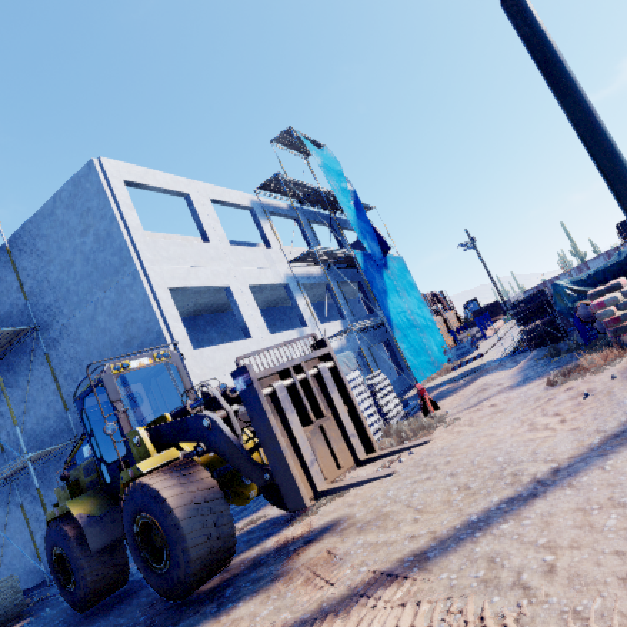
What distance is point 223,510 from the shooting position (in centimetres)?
735

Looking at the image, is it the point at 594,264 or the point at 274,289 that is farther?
the point at 594,264

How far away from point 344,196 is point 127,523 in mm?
21728

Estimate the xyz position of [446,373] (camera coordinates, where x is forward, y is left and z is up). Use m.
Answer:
(22.62, -6.82, -3.03)

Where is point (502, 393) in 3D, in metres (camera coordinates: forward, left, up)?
(10.89, -4.70, -1.98)

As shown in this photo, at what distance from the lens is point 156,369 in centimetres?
1131

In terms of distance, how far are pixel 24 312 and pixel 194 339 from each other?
20.0 ft

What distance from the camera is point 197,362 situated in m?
14.7

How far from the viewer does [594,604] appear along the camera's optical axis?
9.08 feet

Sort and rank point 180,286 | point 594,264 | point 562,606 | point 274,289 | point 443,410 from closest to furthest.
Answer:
point 562,606 → point 443,410 → point 180,286 → point 274,289 → point 594,264

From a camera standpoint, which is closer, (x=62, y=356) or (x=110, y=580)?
(x=110, y=580)

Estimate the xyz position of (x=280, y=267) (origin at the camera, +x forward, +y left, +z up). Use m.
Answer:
(21.17, 1.38, 2.11)

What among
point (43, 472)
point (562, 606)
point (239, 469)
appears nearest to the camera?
point (562, 606)

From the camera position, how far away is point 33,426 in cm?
1795

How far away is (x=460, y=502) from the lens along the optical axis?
19.3ft

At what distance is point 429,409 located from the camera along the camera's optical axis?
13087 millimetres

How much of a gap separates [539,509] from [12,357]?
19161 mm

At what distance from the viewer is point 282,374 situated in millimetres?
7245

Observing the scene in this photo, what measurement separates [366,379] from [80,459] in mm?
7523

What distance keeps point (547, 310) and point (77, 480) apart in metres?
14.7

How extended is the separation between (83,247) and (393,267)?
58.6 ft

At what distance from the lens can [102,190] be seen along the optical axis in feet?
50.1

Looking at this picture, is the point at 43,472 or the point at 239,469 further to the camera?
the point at 43,472
